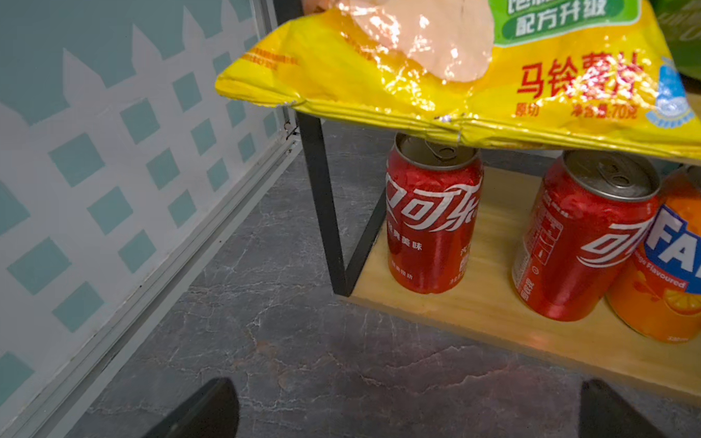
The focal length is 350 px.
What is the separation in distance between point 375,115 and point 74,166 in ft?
0.961

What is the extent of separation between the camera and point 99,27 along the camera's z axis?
11.94 inches

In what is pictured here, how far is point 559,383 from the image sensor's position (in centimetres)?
22.6

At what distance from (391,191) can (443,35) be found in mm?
117

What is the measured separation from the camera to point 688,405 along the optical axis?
0.204 metres

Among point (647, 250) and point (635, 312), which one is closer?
point (647, 250)

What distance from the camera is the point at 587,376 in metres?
0.225

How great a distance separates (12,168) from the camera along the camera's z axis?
0.904 feet

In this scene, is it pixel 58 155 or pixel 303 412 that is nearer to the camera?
pixel 303 412

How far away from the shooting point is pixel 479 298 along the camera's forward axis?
0.266m

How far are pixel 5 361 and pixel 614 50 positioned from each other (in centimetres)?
41.0

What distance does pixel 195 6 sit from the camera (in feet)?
1.243

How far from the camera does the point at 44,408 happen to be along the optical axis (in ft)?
1.024

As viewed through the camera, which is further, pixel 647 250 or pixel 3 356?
pixel 3 356

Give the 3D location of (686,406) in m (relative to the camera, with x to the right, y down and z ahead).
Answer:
(0.223, 0.117, 0.204)

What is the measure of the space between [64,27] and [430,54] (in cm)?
29.5

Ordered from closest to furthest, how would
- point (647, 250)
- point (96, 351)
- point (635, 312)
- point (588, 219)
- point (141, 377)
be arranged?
1. point (588, 219)
2. point (647, 250)
3. point (635, 312)
4. point (141, 377)
5. point (96, 351)

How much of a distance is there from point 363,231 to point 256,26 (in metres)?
0.307

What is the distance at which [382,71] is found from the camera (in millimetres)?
117

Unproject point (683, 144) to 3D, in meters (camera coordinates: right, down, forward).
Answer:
(0.107, -0.022, 0.095)

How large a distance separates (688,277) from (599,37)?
17.1 cm

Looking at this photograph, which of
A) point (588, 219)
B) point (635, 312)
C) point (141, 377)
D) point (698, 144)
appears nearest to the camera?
point (698, 144)

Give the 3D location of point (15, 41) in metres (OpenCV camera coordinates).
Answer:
(-0.214, -0.109, 0.260)
